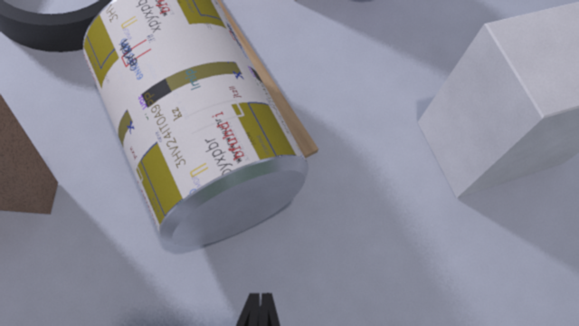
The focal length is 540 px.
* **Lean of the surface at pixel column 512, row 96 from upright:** 0 deg
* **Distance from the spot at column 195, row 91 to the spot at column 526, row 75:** 5.6in
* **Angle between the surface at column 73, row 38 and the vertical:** 0 deg
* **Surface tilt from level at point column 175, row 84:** 12 deg
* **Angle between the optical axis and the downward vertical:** 26 deg
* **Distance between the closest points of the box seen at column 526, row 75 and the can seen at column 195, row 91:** 3.4in
